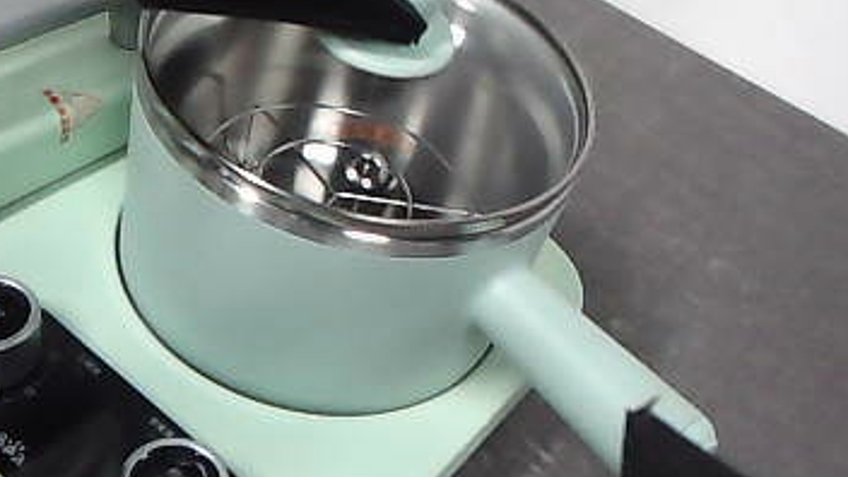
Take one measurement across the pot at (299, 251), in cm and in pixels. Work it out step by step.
Real span ≈ 15.4 cm
Edge pixels: (145, 319), (570, 186)
Span in the image = √((570 - 145)² + (319 - 186)²) = 445 px
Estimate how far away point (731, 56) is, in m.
0.750
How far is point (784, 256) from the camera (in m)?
0.600
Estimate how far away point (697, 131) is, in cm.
67.6
